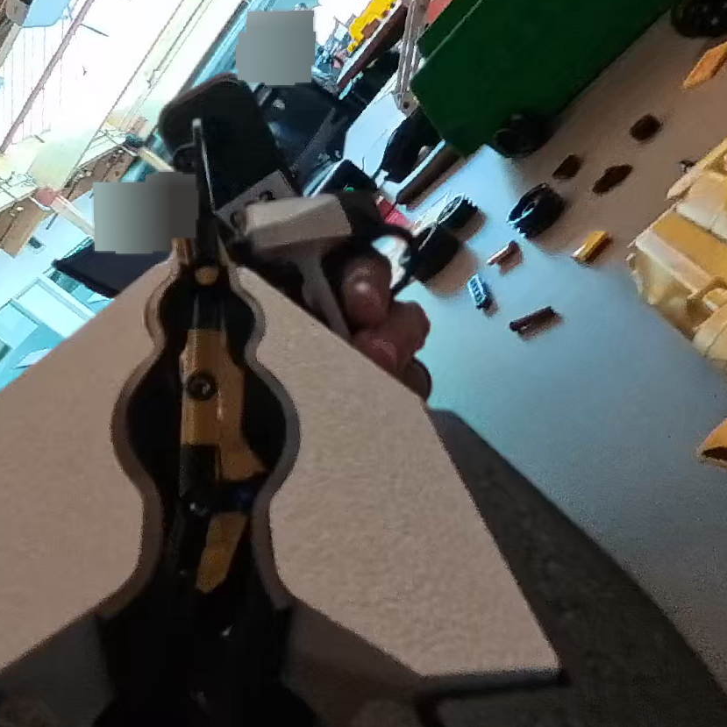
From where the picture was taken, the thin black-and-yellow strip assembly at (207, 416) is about 14.1 cm away.
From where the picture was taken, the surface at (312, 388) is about 9.9 cm away.
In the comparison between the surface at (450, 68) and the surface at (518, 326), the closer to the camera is the surface at (518, 326).
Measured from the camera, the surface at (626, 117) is 46.3 cm away.
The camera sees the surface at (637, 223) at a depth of 36.5 cm.
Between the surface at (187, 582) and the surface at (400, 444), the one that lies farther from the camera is the surface at (187, 582).
